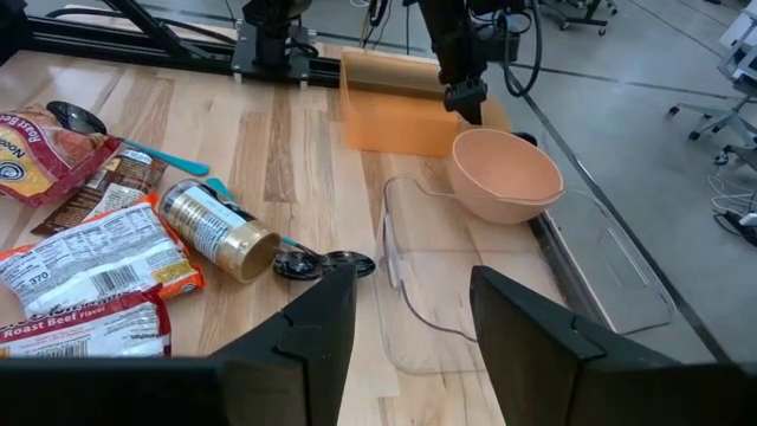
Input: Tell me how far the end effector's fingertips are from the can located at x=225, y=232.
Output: 29.2 cm
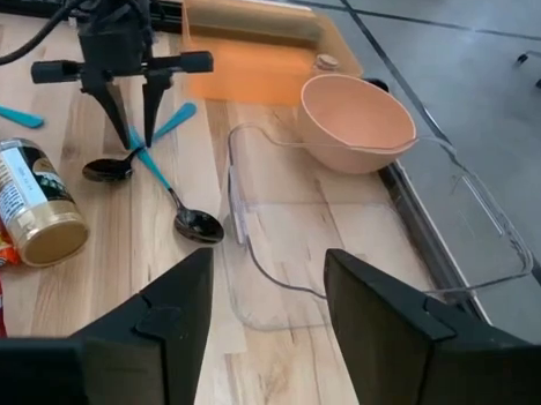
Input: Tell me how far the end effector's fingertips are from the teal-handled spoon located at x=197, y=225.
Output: 26.7 cm
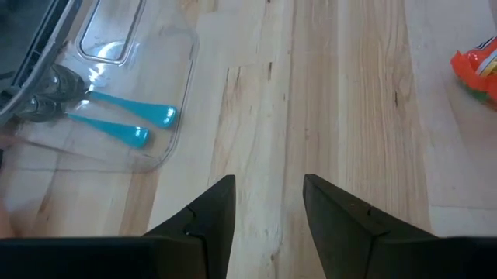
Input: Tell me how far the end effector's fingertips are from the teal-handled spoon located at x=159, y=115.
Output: 13.7 cm
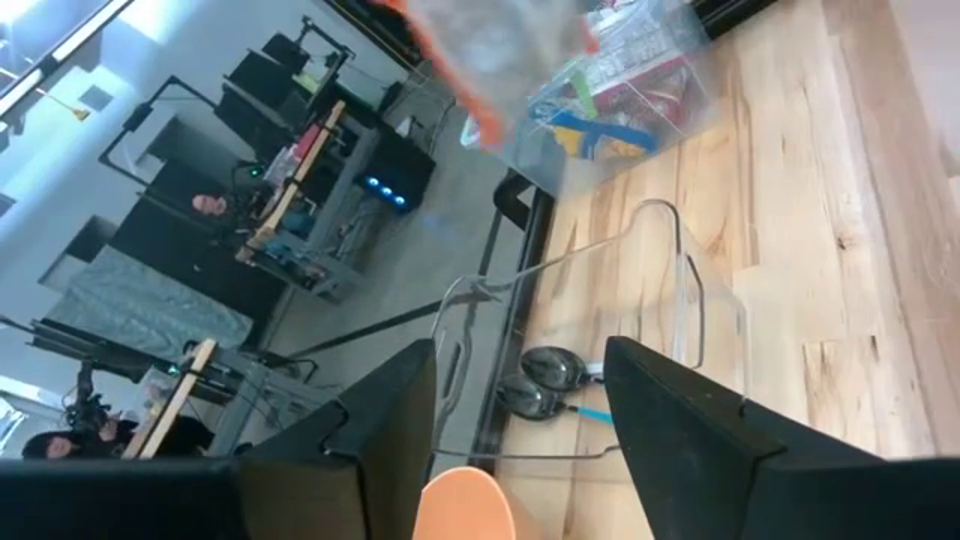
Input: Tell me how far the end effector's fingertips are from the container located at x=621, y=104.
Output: 44.2 cm
